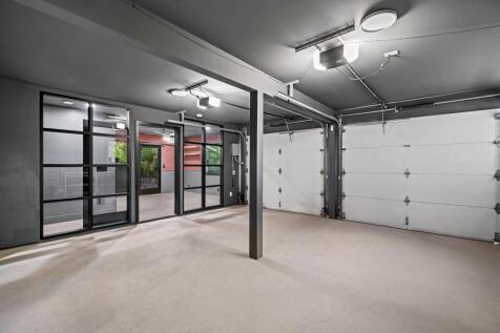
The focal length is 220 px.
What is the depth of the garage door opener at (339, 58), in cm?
233.9
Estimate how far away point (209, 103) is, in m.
3.64
